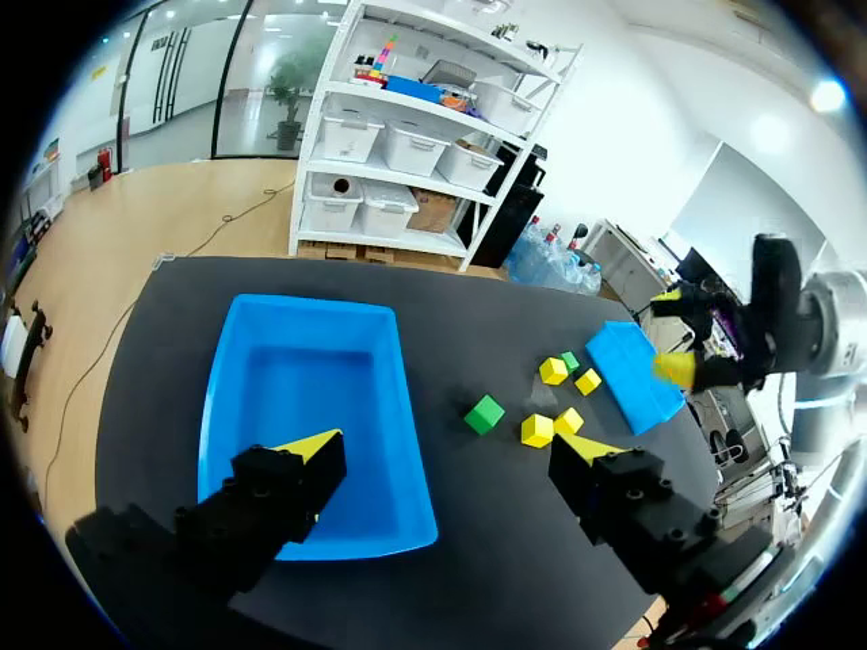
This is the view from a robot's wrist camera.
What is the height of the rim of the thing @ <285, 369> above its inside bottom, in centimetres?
6.7 centimetres
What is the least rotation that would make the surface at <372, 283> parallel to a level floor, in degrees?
0°
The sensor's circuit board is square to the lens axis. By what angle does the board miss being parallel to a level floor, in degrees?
48°
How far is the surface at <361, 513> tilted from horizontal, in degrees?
1°
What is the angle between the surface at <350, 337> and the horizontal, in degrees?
88°
